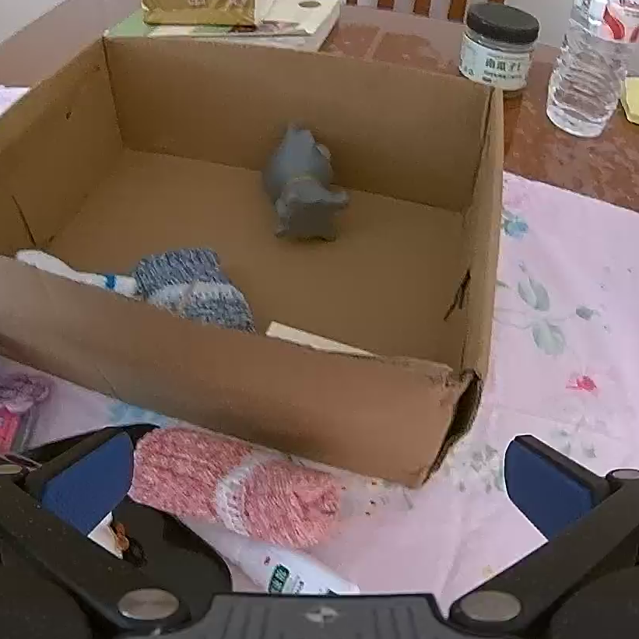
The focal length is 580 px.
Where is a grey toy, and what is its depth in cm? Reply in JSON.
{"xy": [295, 174], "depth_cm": 36.6}
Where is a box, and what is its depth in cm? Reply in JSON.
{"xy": [139, 149], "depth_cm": 44.3}
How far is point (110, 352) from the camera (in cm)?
25.1
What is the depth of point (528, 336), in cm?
33.6
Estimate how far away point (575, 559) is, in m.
0.064
